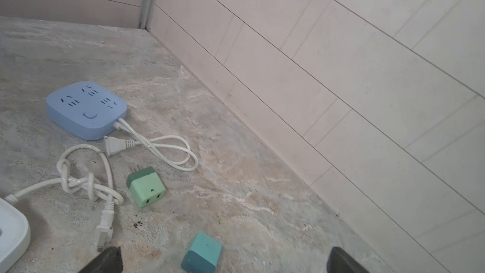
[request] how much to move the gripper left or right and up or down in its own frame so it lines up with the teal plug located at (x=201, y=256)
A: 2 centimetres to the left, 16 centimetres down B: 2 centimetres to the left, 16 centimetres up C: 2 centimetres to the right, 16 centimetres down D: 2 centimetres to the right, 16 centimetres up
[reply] A
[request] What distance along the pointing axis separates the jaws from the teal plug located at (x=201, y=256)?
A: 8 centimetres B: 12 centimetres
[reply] B
